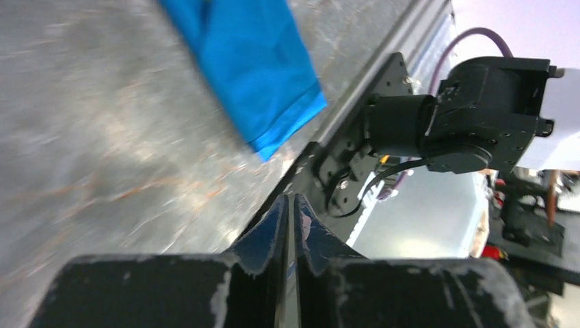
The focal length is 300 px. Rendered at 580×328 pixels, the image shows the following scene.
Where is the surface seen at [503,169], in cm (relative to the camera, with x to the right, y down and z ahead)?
(16.9, 0.3, 23.8)

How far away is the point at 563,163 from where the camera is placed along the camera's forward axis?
21.3 cm

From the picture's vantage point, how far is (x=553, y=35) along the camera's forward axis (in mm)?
434

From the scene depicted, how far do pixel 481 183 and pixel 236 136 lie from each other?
0.716 meters

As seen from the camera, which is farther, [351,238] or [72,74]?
[351,238]

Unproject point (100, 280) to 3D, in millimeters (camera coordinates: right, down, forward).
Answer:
(-21, 13, 32)

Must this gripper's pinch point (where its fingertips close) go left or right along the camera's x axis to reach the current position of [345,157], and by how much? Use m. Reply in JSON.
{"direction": "right", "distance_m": 0.052}

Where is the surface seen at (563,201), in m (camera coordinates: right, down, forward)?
(2.876, 0.395, 3.137)

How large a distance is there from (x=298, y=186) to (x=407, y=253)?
276 millimetres

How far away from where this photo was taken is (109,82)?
155mm

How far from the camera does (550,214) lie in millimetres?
2938

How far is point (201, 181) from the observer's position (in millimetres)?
198

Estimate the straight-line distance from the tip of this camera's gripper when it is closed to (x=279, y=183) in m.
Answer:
0.100

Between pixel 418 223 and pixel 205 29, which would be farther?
pixel 418 223

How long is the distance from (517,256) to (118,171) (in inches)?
169.12

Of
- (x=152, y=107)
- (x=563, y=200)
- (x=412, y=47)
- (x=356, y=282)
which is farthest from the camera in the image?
(x=563, y=200)

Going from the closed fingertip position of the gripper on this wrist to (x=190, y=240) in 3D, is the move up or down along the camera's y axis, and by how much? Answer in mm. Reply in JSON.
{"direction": "down", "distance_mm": 32}

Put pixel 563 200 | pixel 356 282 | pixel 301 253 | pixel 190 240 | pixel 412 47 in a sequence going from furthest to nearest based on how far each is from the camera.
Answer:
pixel 563 200
pixel 412 47
pixel 190 240
pixel 301 253
pixel 356 282

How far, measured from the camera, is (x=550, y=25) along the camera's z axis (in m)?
0.427

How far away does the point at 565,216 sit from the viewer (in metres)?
3.126

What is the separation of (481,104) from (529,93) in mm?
33

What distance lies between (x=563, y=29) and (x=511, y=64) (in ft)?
1.053

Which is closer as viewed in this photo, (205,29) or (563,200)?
(205,29)

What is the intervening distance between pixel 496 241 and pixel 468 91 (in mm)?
3935

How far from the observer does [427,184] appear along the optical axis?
0.476 m

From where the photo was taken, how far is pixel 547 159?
0.701 feet

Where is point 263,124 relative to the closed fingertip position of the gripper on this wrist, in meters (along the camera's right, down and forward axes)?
(-0.020, -0.047, 0.056)
